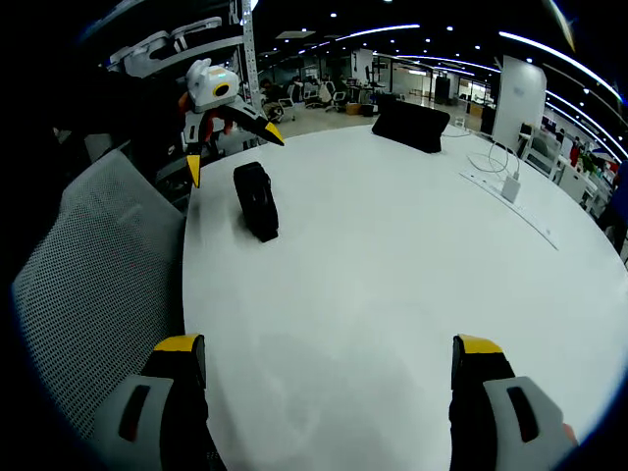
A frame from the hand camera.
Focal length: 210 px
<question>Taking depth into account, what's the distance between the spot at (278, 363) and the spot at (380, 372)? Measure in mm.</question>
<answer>roughly 90 mm</answer>
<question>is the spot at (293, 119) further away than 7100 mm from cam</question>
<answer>no</answer>
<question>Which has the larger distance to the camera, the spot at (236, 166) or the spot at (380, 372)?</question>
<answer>the spot at (236, 166)</answer>
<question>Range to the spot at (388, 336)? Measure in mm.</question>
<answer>roughly 173 mm</answer>
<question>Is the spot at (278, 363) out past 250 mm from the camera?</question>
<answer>no</answer>
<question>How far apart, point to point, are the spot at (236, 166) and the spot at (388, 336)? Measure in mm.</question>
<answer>roughly 504 mm</answer>
